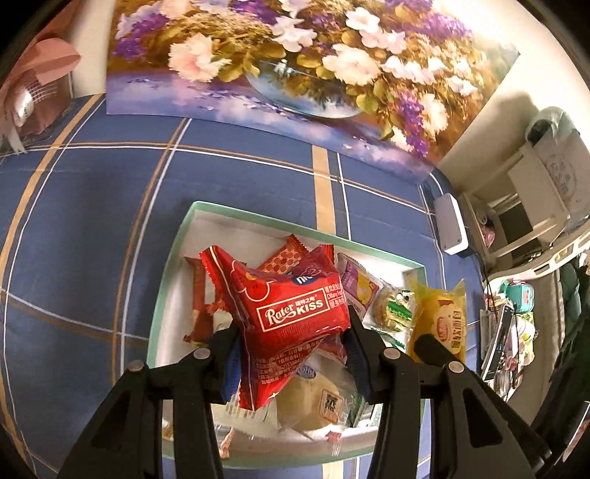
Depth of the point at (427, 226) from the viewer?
approx. 366 mm

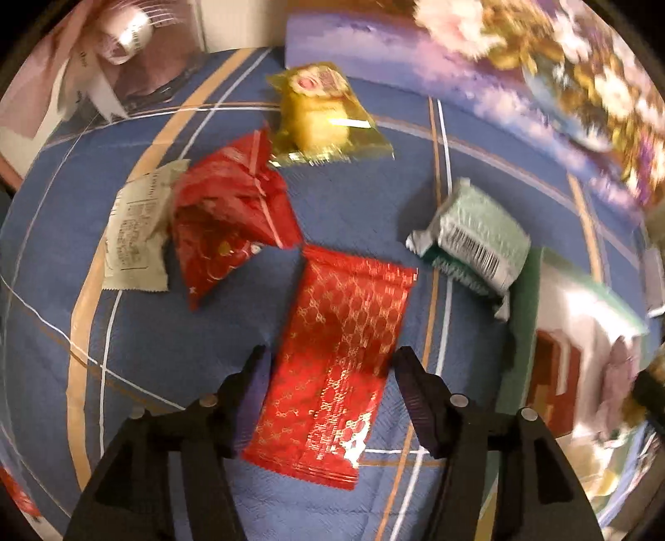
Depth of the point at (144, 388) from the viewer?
approx. 109 mm

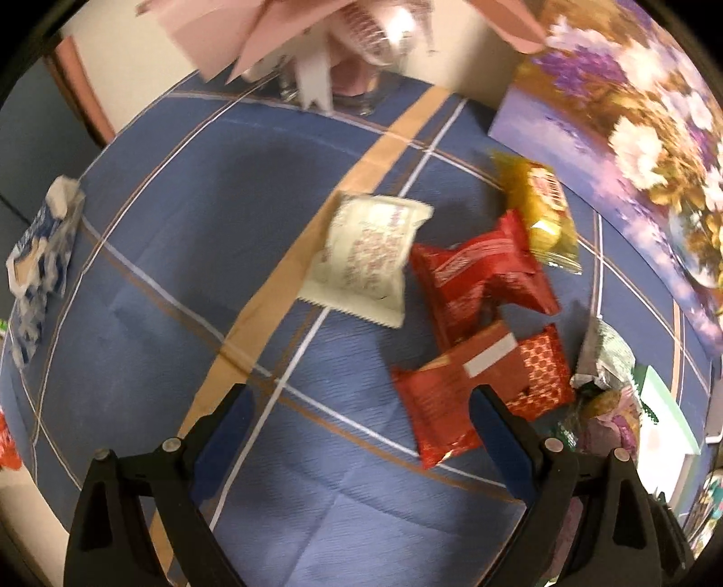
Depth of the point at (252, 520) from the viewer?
approx. 127 mm

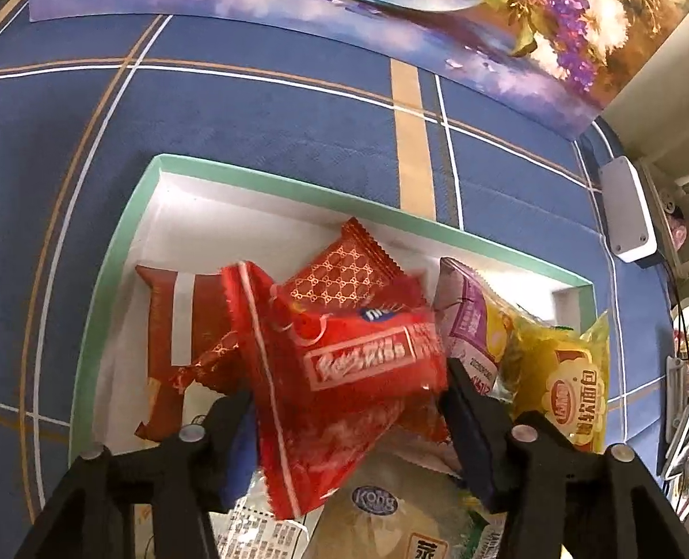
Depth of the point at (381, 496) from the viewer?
approx. 122 mm

